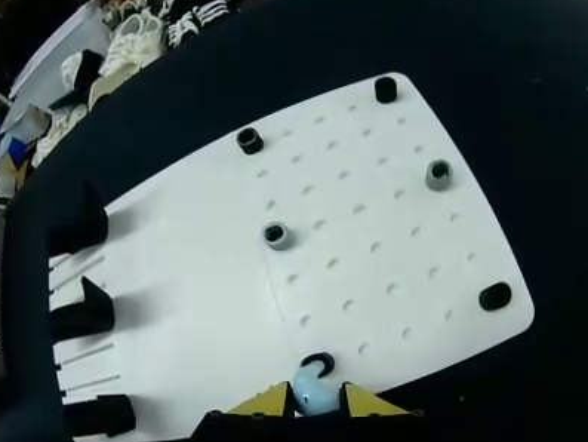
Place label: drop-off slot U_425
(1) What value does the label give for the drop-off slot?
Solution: U_425
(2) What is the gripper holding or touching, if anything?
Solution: It is holding a small light blue object between its yellow-edged fingers.
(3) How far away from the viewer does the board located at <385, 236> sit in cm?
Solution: It's 13.6 cm away.
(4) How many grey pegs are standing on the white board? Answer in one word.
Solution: Two
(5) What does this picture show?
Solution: A gripper reaches over a white board with rows of small holes and several black and grey pegs on it, lying on a dark surface with shoes and other clutter in the background.
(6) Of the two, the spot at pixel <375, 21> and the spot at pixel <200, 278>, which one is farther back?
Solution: That would be the spot at pixel <375, 21>.
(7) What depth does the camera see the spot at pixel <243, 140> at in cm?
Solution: I'd estimate 16.7 cm.
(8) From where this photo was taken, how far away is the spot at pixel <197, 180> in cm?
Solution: Around 17.9 cm.
